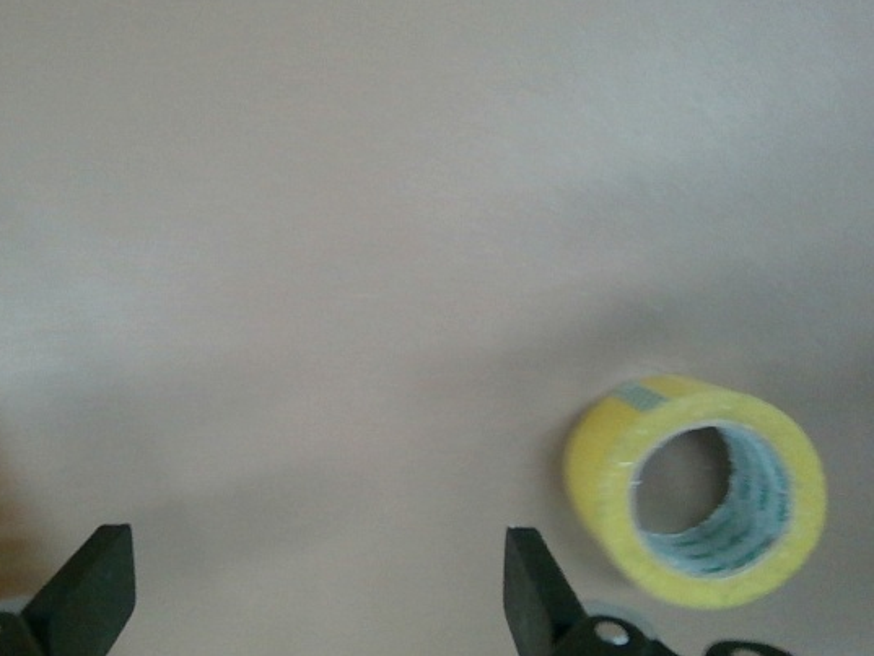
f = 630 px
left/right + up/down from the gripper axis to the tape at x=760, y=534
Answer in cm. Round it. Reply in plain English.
Shift 21 cm to the right and 6 cm down.

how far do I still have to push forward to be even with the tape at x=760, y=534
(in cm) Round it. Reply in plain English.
15 cm.

